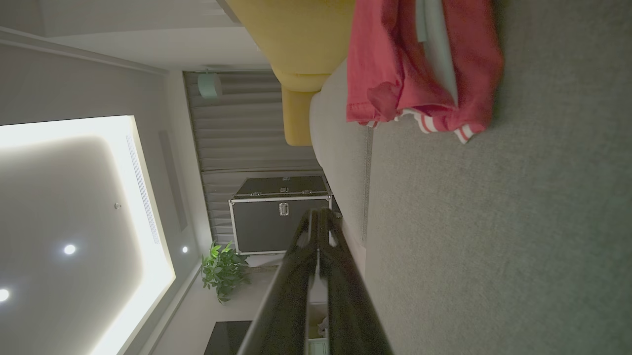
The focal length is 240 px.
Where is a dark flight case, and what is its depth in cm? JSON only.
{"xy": [281, 215], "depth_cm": 281.2}
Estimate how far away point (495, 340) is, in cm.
13.8
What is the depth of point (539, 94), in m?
0.110
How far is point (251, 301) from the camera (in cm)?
325.3
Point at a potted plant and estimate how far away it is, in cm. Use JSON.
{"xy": [222, 268], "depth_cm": 326.6}
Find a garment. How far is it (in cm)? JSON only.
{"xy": [419, 63], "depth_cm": 14.7}
